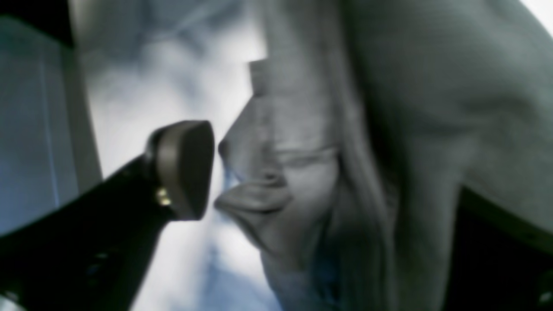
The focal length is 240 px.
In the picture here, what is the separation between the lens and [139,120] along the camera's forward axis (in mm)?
116

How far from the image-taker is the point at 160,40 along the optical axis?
0.114 m

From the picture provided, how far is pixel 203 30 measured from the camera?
109 mm

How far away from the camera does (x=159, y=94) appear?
0.114 m

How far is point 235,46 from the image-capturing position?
10.7 cm

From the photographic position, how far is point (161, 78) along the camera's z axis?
0.375 feet

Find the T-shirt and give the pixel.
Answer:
(389, 130)
